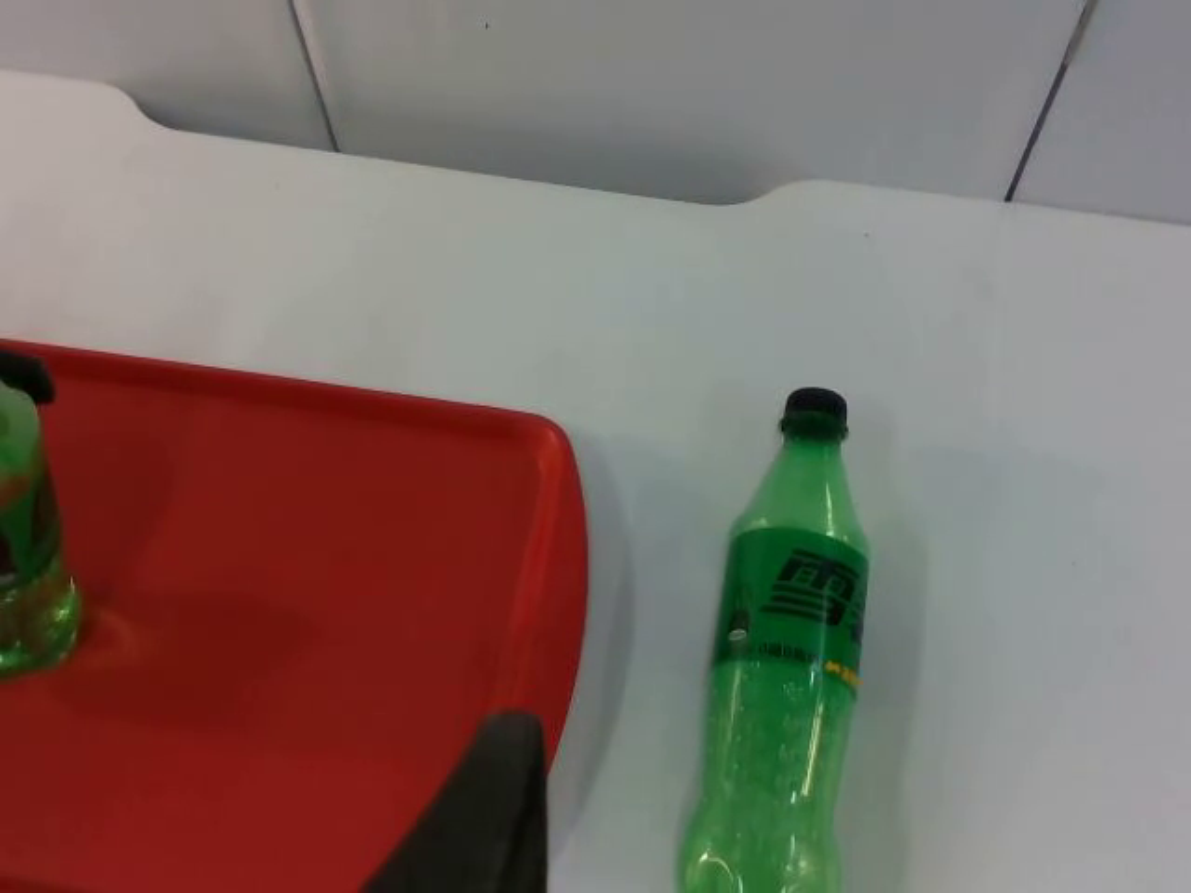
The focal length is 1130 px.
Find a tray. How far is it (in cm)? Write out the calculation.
Pixel: (335, 560)
Edge pixels: (84, 616), (585, 616)
Apparent size = 585 − 84 = 501 px
True size ≈ 23.0 cm
Depth = focal length × true size / apparent size = 1130 × 23.0 / 501 = 51.9 cm
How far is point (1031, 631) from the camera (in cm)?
51.2
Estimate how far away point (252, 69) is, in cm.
65.8
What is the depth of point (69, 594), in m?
0.51
